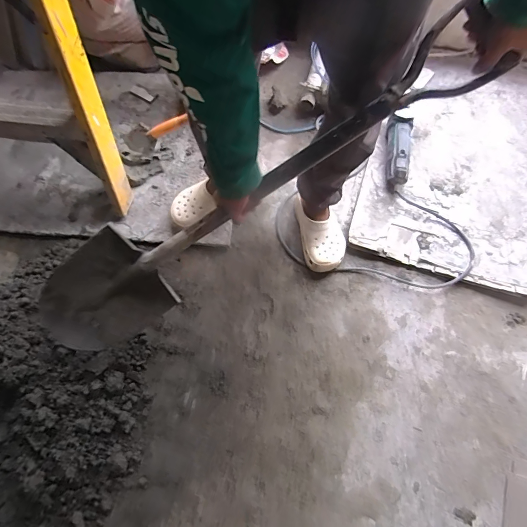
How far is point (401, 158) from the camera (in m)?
1.025
